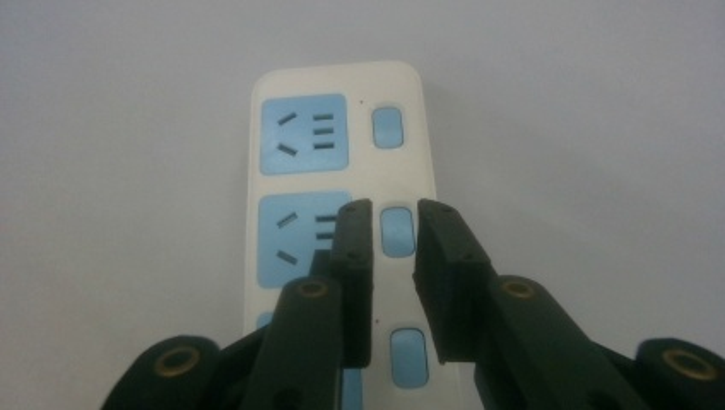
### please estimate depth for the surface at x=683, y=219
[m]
0.160 m

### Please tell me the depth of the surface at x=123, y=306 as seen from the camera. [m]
0.158 m

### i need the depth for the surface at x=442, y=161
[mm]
173 mm

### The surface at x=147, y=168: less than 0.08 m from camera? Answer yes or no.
No

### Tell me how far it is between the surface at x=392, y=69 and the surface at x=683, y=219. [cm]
14.2 cm

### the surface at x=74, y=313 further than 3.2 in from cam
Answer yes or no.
Yes

